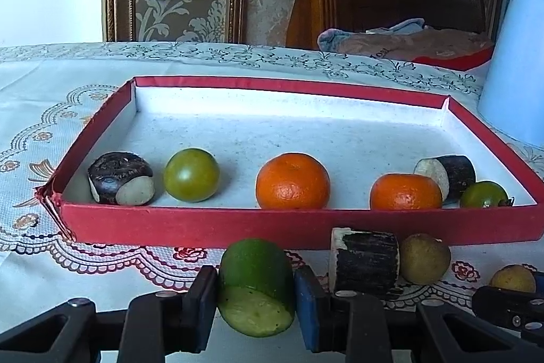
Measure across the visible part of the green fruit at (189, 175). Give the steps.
Real span ≈ 3.4 cm
Opposite edges: (163, 175), (219, 175)
Span in pixels = 219 - 163 = 56 px
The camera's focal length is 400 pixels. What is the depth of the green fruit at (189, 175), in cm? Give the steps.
Depth = focal length · real span / span in pixels = 400 · 3.4 / 56 = 24.3 cm
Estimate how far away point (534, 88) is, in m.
0.37
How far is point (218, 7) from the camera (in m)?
1.02
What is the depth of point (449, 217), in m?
0.21
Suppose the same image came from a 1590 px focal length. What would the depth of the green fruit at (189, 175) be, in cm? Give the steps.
Depth = focal length · real span / span in pixels = 1590 · 3.4 / 56 = 96.5 cm
